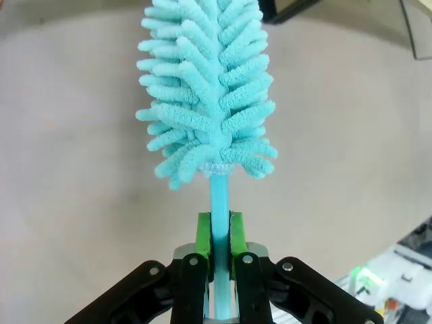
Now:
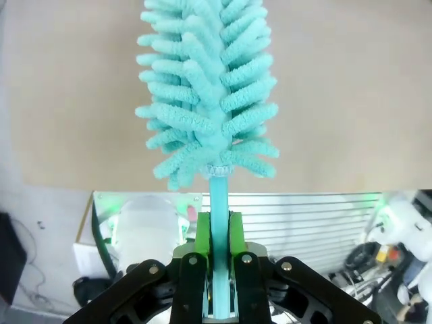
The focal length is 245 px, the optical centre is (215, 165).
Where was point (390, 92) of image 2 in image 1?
[289, 181]
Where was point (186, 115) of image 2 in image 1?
moved
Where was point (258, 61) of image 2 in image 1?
moved
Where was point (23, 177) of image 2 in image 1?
out of view
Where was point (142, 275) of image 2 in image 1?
on the gripper
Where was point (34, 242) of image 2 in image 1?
out of view
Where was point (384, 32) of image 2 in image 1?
hidden
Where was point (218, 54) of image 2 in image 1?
moved
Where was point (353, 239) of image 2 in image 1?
hidden
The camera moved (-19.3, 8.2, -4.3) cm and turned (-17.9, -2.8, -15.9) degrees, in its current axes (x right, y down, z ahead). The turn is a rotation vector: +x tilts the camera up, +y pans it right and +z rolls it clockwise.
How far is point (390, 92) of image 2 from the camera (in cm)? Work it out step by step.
Match in image 1: (289, 181)
Lens distortion: too large to triangulate
Depth ≈ 34.0 cm
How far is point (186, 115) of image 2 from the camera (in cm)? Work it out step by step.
Match in image 1: it moved, so can't triangulate
Depth ≈ 10.6 cm
